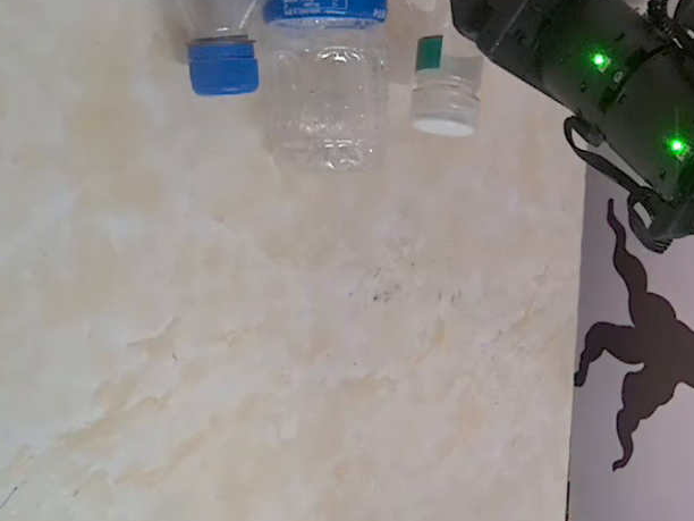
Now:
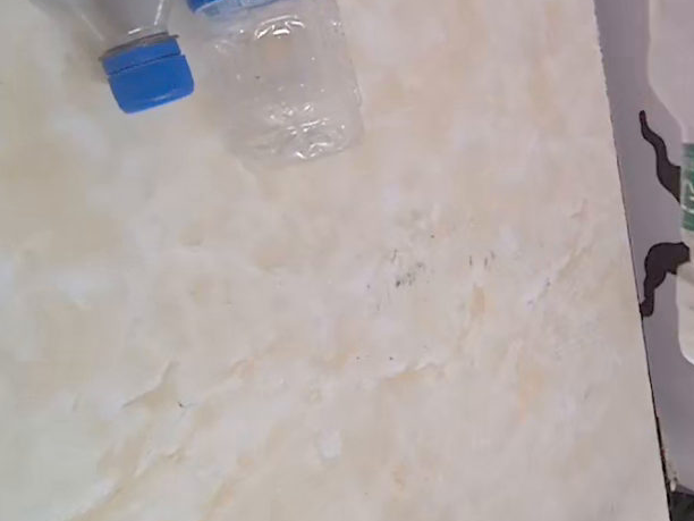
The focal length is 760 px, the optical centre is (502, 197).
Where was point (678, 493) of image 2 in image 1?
out of view
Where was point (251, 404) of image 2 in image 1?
[231, 373]
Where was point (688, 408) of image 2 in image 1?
[598, 480]
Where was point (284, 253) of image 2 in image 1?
[288, 247]
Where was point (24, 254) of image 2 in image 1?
[82, 192]
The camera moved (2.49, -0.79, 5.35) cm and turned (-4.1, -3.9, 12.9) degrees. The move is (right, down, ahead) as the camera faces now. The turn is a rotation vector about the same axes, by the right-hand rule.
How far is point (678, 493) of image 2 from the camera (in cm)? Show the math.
Match in image 1: out of view, so can't triangulate
Estimated depth ≈ 74.4 cm
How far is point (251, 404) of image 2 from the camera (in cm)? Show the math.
Match in image 1: (231, 373)
Lens distortion: small, but non-square pixels can throw off triangulation
Estimated depth ≈ 36.7 cm
